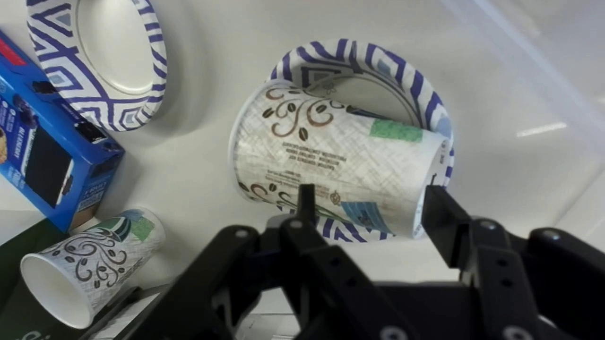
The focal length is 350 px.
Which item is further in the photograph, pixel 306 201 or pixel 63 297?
pixel 63 297

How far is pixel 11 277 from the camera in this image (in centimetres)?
46.6

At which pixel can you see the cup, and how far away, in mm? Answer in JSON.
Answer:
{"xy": [331, 156], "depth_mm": 181}

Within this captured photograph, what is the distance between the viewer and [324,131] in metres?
0.186

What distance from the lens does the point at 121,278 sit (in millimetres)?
353

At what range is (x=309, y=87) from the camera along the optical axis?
0.862 ft

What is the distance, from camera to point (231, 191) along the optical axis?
1.141 ft

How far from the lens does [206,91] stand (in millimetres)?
306

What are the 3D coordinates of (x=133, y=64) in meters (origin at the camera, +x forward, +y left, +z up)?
(0.323, 0.159, 0.099)

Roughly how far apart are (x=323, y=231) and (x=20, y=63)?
0.365 metres

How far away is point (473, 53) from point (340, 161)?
11.8 cm

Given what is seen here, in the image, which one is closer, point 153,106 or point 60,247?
point 153,106

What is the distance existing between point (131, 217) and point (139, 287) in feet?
0.502

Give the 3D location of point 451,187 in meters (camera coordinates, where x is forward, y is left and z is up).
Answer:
(0.260, -0.110, -0.012)

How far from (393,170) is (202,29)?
0.672ft

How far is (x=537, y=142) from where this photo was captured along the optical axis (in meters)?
0.225

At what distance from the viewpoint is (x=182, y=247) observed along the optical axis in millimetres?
418

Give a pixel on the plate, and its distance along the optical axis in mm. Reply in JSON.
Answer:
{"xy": [392, 63], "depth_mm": 203}

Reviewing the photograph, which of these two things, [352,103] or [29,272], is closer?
[352,103]
